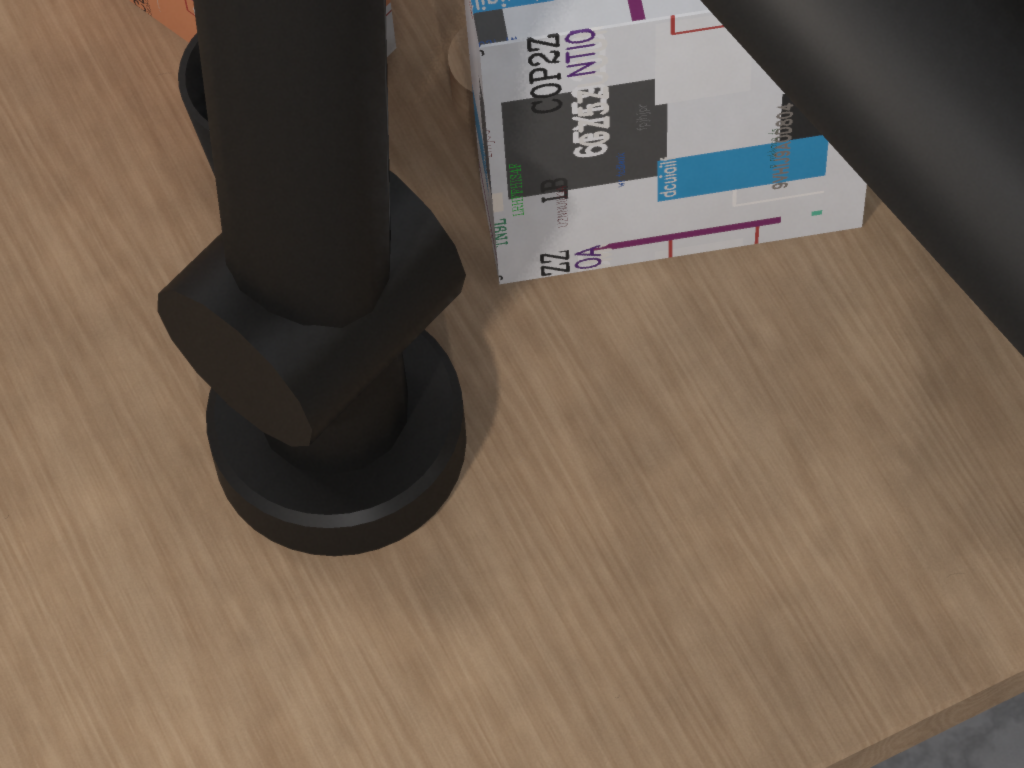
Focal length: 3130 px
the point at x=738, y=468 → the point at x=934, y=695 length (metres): 0.13
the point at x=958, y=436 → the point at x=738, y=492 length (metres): 0.10
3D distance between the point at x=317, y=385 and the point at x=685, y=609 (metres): 0.20
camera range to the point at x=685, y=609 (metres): 1.29
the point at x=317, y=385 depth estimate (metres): 1.18
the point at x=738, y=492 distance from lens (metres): 1.32
